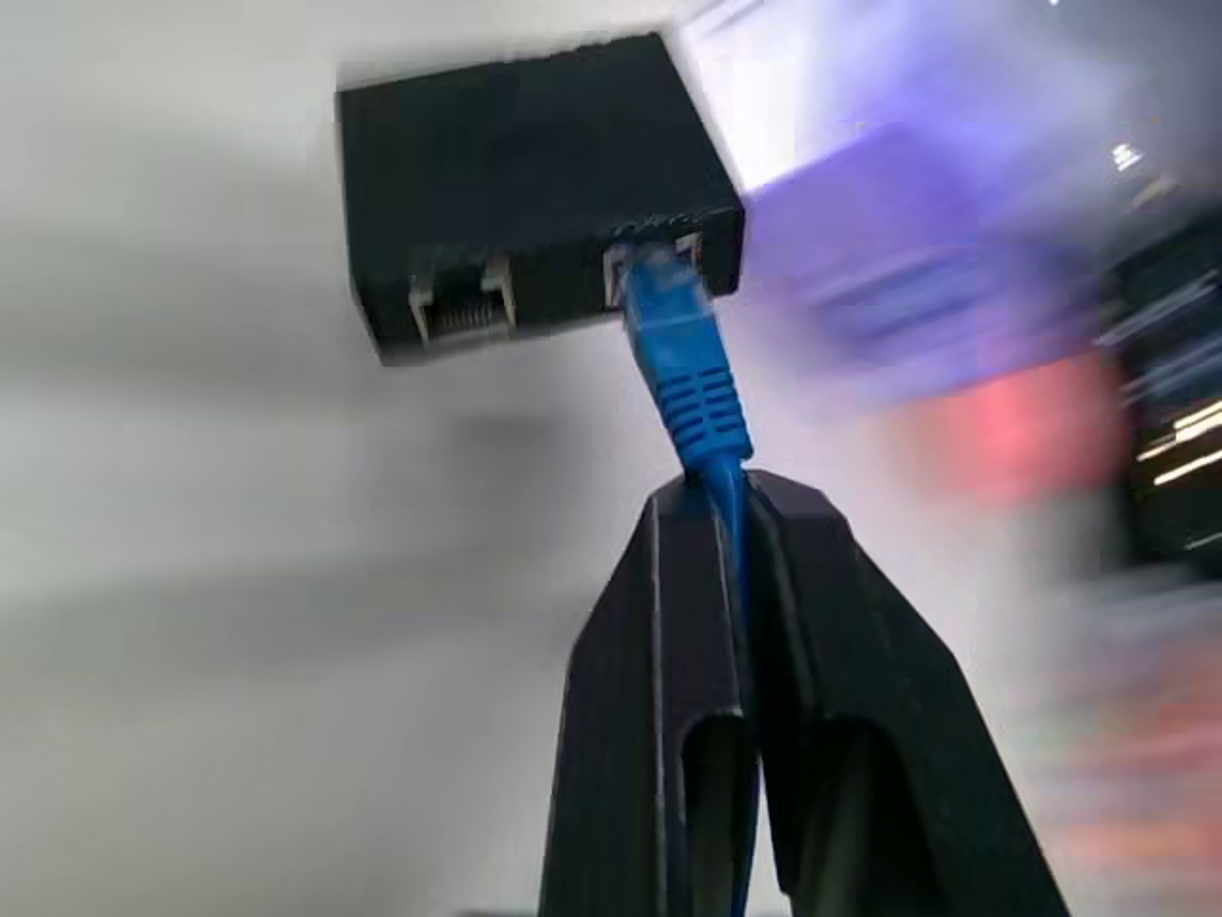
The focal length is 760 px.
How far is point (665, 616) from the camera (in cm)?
6.7
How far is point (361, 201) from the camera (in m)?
0.100
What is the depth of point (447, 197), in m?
0.102
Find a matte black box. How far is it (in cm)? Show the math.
Position in the image: (499, 176)
Edge pixels: (349, 227), (721, 160)
Size in pixels = sqrt((721 - 349)^2 + (227 - 160)^2) = 378 px
Real size: about 5.2 cm
Depth = focal length * real size / size in pixels = 760 * 5.2 / 378 = 10.5 cm
